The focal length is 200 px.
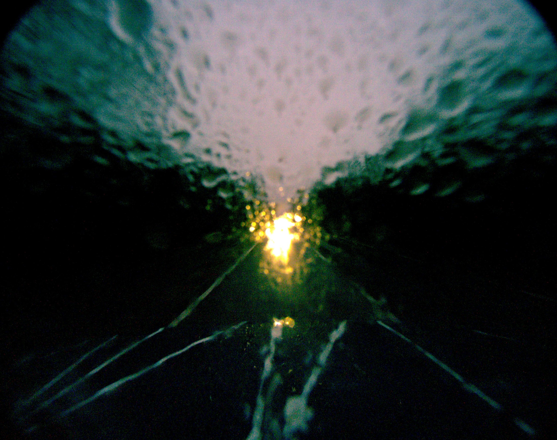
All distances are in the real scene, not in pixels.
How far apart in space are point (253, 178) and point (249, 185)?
7.84ft

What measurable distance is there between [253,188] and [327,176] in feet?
78.4

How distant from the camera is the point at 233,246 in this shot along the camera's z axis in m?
14.5

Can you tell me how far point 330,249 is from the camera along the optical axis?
10.9 metres

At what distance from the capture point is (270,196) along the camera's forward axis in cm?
5732

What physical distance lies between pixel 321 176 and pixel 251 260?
58.2 m

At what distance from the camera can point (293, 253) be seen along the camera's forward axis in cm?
975

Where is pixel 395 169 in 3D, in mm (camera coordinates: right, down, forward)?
(22347, -10184, 37873)

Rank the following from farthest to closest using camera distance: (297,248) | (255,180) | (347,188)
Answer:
(255,180) → (347,188) → (297,248)

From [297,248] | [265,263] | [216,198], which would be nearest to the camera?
[265,263]

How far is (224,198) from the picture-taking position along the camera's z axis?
32709 mm

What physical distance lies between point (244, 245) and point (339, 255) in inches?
308

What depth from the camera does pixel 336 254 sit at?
367 inches

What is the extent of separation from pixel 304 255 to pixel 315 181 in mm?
57157

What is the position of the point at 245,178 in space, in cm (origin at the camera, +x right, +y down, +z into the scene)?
(-934, -1212, 5402)

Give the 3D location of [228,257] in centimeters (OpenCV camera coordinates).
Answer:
(-264, 179, 1007)

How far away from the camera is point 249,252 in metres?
10.3

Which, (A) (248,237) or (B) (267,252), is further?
(A) (248,237)

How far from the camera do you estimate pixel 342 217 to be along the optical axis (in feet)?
107

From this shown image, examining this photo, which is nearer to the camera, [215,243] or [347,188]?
[215,243]

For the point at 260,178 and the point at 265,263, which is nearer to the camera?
the point at 265,263

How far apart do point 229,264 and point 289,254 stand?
9.68 feet

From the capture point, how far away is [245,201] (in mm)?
49435
